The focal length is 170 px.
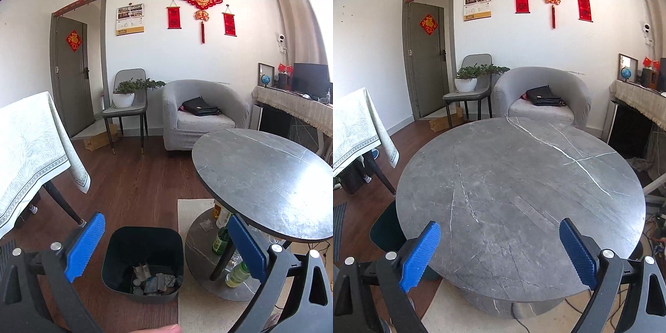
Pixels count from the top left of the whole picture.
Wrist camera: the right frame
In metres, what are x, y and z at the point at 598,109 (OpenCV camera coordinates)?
(1.046, -0.613, 1.450)

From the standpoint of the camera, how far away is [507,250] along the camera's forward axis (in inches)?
6.47

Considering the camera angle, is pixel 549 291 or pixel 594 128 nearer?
pixel 549 291

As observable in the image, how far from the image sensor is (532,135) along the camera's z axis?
40.0cm

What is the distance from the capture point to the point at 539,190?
0.793 feet

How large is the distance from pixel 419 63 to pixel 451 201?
2654 millimetres

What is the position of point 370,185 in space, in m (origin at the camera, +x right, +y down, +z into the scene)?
(-1.058, 0.143, 1.037)

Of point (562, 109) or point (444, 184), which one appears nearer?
point (444, 184)

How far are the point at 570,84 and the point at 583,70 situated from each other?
40.4cm

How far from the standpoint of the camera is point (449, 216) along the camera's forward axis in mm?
205

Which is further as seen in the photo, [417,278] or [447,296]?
[447,296]

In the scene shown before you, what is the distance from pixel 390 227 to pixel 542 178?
61.3 cm

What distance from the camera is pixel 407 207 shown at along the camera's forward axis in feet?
0.709

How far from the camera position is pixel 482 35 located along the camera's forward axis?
1.357 meters

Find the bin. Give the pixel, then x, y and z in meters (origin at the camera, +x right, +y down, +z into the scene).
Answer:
[386, 230], at (-0.445, 0.243, 0.494)

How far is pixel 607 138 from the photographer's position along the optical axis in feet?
4.449

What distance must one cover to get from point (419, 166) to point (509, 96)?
102.5cm

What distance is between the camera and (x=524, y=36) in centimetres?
126.4
